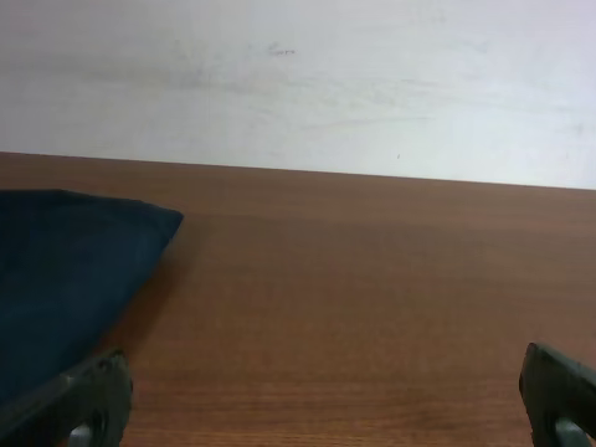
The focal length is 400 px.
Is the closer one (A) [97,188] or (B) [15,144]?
(A) [97,188]

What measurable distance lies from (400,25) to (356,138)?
0.162 m

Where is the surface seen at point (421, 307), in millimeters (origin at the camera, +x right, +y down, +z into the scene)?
(115, 78, 366)

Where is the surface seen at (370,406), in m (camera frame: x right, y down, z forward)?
(0.051, 0.127, 0.275)

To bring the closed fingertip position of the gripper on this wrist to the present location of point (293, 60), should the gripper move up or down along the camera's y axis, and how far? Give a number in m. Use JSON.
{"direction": "up", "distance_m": 0.256}

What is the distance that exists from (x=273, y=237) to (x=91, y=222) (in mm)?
178

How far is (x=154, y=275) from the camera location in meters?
0.391

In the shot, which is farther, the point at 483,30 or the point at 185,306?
the point at 483,30

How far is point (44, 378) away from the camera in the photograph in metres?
0.251

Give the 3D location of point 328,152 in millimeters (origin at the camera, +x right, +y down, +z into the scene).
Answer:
(47, -108, 612)

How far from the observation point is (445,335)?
1.100ft

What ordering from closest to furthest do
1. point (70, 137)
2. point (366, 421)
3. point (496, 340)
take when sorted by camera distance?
point (366, 421), point (496, 340), point (70, 137)

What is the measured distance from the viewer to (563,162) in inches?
23.69

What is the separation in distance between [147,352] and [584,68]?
0.645 m

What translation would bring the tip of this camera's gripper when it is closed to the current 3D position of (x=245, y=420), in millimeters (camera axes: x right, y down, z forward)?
(-41, 95, 170)

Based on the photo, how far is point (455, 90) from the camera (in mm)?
558

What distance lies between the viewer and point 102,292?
1.022 ft

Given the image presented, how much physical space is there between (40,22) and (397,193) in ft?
1.714

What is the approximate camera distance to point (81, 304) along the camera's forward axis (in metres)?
0.296

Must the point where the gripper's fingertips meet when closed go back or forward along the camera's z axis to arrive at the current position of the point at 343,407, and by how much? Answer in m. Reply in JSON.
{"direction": "forward", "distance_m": 0.180}

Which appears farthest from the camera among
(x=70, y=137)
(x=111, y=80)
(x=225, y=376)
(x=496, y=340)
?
(x=70, y=137)

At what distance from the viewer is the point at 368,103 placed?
574 millimetres

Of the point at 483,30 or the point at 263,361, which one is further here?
the point at 483,30

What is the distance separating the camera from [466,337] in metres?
0.335

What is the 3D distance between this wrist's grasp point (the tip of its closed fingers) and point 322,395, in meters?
0.207

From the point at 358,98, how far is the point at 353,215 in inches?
7.05

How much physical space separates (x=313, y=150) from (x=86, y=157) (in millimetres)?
342
